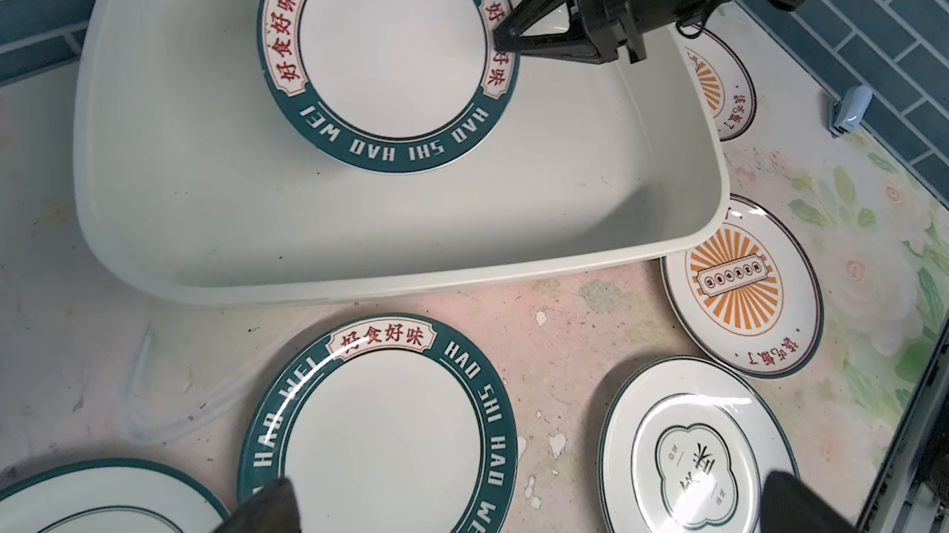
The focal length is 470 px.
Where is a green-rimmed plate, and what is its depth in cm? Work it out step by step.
Position in the image: (383, 7)
Endpoints: (260, 54), (493, 27)
Apparent span = sqrt((493 - 260)^2 + (54 - 27)^2) = 235 px
Physical span ≈ 15.6 cm
Distance = focal length * physical span / apparent span = 470 * 15.6 / 235 = 31.2 cm
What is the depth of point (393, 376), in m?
0.352
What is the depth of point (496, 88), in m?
0.346
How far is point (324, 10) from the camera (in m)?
0.317
